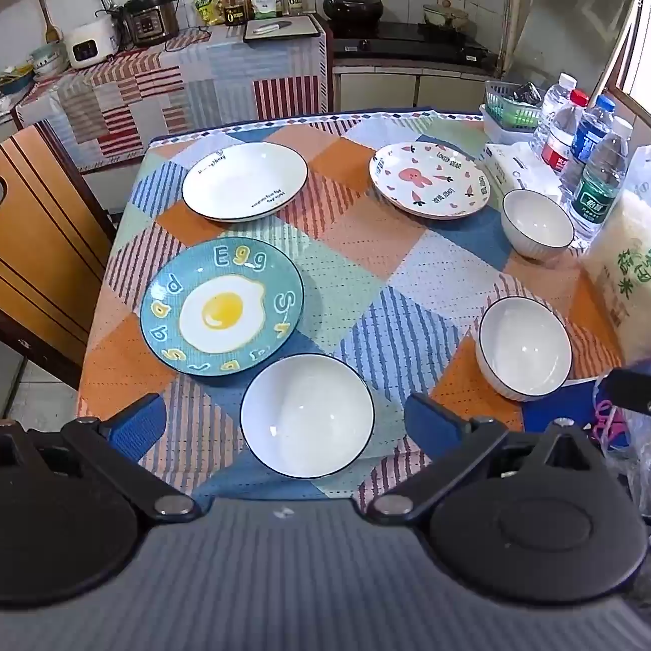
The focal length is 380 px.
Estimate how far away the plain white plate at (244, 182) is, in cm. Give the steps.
Physical size ≈ 20.2 cm
Opposite edges: (183, 200), (306, 163)
Size in pixels = √((306 − 183)² + (200 − 163)²) = 128 px
Depth = focal length × physical size / size in pixels = 380 × 20.2 / 128 = 60.0 cm
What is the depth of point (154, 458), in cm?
36.3
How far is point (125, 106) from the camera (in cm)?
126.9
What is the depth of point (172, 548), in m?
0.049
